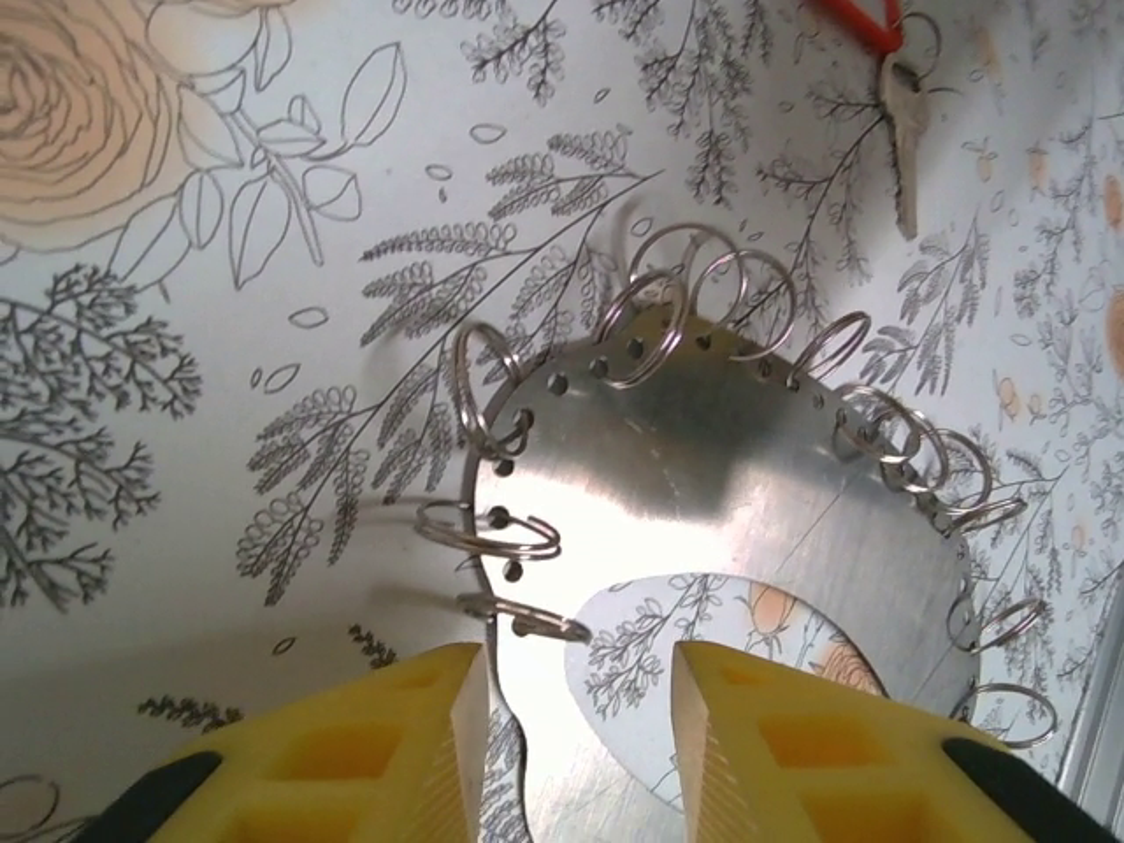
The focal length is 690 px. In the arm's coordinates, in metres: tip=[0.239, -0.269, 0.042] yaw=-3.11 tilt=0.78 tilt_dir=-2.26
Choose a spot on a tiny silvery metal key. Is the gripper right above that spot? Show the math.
Tiny silvery metal key: at (903, 95)
Spot straight below the gripper: (490, 638)
Gap right in the image ≈ 0.131 m
Gap up in the image ≈ 0.138 m
Image right, in the arm's axes = (cos(yaw), sin(yaw)) = (cos(-3.11), sin(-3.11)) = (-1.000, -0.032)
Image up, in the arm's axes = (-sin(yaw), cos(yaw)) = (0.032, -1.000)
Move = gap right × image right + gap up × image up = 0.131 × (-1.000, -0.032) + 0.138 × (0.032, -1.000) = (-0.127, -0.142) m
New position = tip + move = (0.239, -0.269) + (-0.127, -0.142) = (0.112, -0.411) m
Length of the move = √((-0.127)² + (-0.142)²) = 0.191 m
Lined up (within 0.02 m)? 0.191 ≥ 0.02, so no
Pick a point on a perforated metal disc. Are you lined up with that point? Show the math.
Perforated metal disc: at (708, 469)
Spot straight below the gripper: (490, 638)
Gap right in the image ≈ 0.051 m
Gap up in the image ≈ 0.029 m
Image right, in the arm's axes = (cos(yaw), sin(yaw)) = (cos(-3.11), sin(-3.11)) = (-1.000, -0.032)
Image up, in the arm's axes = (-sin(yaw), cos(yaw)) = (0.032, -1.000)
Move = gap right × image right + gap up × image up = 0.051 × (-1.000, -0.032) + 0.029 × (0.032, -1.000) = (-0.050, -0.031) m
New position = tip + move = (0.239, -0.269) + (-0.050, -0.031) = (0.189, -0.300) m
Length of the move = √((-0.050)² + (-0.031)²) = 0.059 m
Lined up (within 0.02 m)? 0.059 ≥ 0.02, so no
